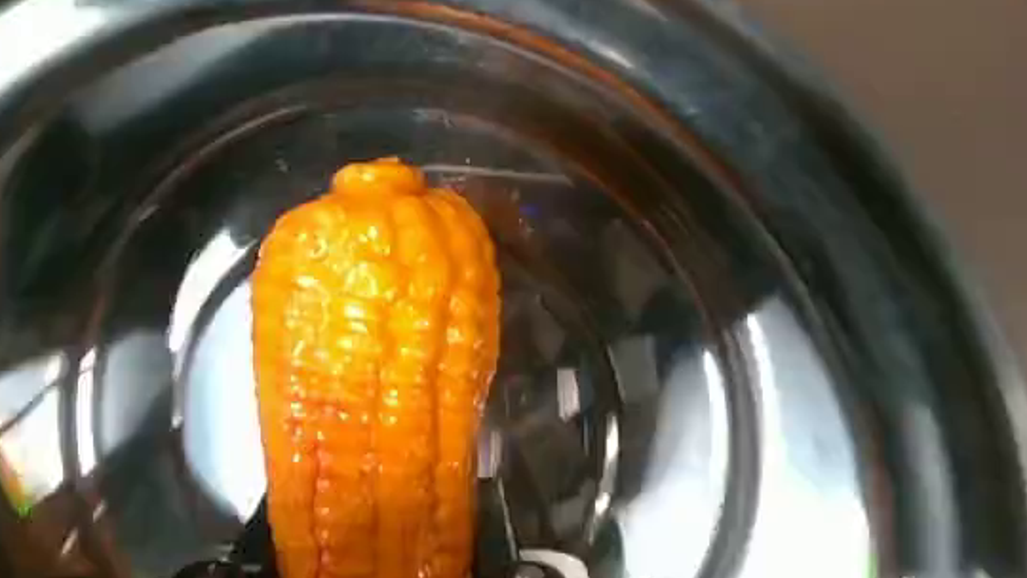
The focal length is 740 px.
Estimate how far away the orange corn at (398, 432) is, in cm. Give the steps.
Actual size ≈ 3.5 cm
Endpoints: (263, 432), (476, 432)
Size in pixels = 476 - 263 = 213 px
Distance = focal length × actual size / size in pixels = 740 × 3.5 / 213 = 12.2 cm
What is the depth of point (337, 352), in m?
0.11
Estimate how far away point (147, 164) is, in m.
0.18
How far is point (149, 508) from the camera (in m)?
0.21
